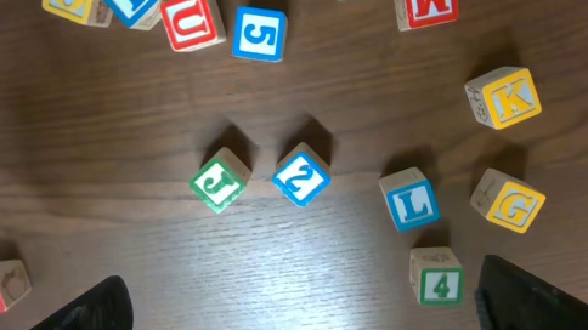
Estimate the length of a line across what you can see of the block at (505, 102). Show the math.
True size ≈ 3.6 cm
Edges: (493, 71), (514, 124)
Size in pixels = sqrt((514 - 493)^2 + (124 - 71)^2) = 57 px
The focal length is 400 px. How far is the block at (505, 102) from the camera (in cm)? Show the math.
Distance from the camera = focal length * true size / size in pixels = 400 * 3.6 / 57 = 25.3 cm
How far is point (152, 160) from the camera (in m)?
0.30
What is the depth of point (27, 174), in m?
0.31
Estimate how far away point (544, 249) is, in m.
0.30
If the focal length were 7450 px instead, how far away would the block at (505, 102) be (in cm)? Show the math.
Distance from the camera = focal length * true size / size in pixels = 7450 * 3.6 / 57 = 470.5 cm
